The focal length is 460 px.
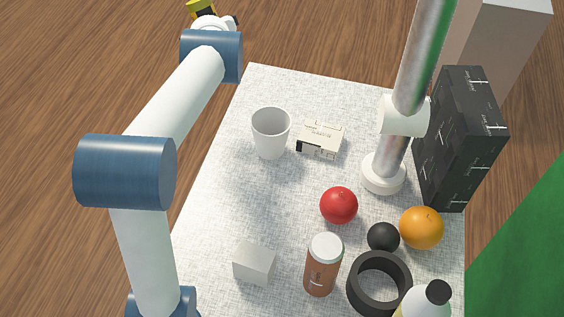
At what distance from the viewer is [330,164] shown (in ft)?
3.04

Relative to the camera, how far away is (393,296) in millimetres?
760

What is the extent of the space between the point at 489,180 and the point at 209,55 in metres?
1.67

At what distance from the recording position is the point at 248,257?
73.3 cm

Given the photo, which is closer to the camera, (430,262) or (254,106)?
(430,262)

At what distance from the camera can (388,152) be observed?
811 mm

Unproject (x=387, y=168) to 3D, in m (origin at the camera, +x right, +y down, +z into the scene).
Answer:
(0.194, 0.019, 0.845)

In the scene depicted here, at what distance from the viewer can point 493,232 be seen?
1783 millimetres

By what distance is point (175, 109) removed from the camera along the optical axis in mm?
503

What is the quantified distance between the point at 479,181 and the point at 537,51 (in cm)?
210.1

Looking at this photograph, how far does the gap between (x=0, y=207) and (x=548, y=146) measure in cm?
232.4

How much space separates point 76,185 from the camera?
16.50 inches

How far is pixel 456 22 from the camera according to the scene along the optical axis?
2.01 metres

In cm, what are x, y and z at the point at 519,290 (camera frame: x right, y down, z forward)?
(60.6, 33.8, 117.0)

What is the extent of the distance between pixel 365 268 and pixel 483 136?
0.946 ft

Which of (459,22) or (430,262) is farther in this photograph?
(459,22)

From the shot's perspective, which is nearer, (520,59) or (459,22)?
(520,59)
